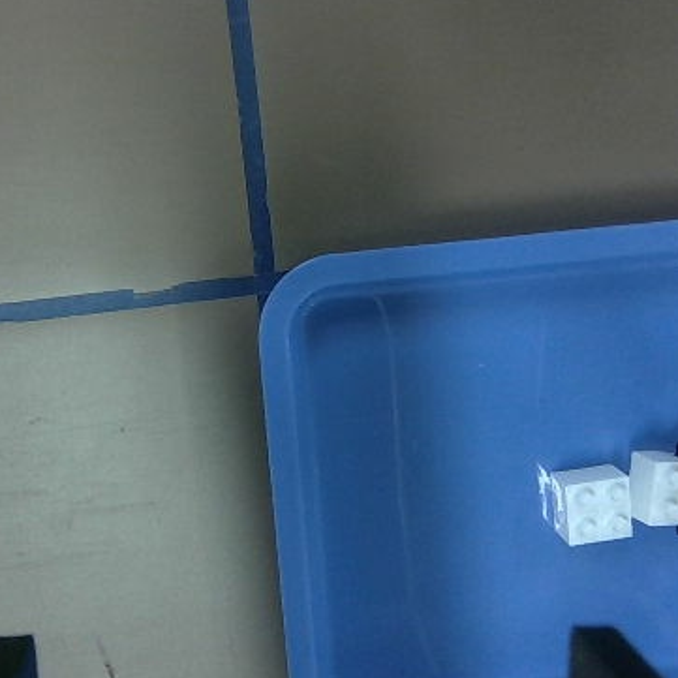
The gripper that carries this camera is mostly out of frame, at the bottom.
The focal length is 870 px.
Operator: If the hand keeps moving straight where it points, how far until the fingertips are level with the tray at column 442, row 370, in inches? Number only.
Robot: 10.8
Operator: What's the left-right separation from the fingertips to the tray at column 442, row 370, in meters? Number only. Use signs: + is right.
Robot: 0.091
